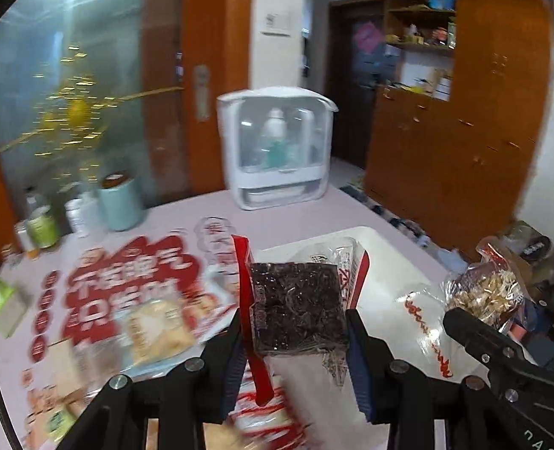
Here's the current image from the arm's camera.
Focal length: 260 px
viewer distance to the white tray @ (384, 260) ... 43 cm
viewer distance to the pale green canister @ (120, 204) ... 57 cm
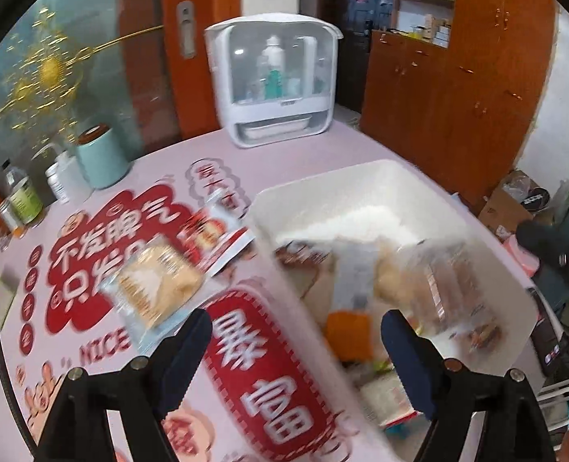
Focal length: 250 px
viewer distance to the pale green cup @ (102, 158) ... 42 cm
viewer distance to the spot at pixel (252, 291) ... 30 cm
